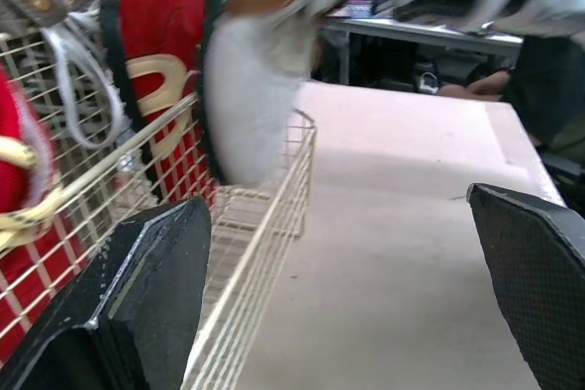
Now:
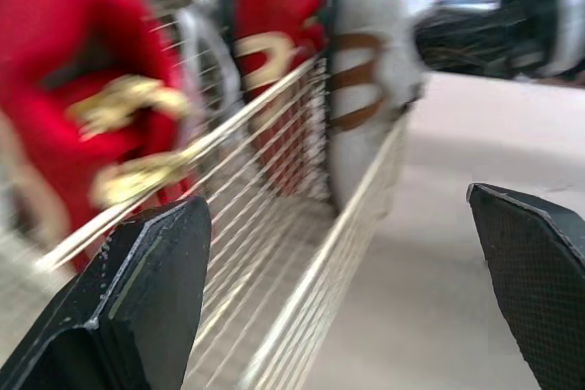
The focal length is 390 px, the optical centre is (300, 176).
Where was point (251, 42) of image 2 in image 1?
[140, 63]
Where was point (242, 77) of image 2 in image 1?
[134, 102]
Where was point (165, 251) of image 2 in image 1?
on the gripper
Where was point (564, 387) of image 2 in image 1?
on the gripper
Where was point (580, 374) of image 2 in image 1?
on the gripper
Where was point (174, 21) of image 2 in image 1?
[42, 40]
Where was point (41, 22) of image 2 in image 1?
out of view
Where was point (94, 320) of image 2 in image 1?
on the gripper
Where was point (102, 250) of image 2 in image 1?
on the gripper
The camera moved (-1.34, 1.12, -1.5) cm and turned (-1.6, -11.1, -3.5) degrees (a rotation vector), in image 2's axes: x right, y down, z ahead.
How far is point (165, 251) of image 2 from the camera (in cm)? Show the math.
Match in image 1: it moves with the camera, so can't triangulate
Depth by eye ~ 7.0 cm
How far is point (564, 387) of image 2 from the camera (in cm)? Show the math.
Match in image 1: it moves with the camera, so can't triangulate
Depth by eye ~ 6.5 cm
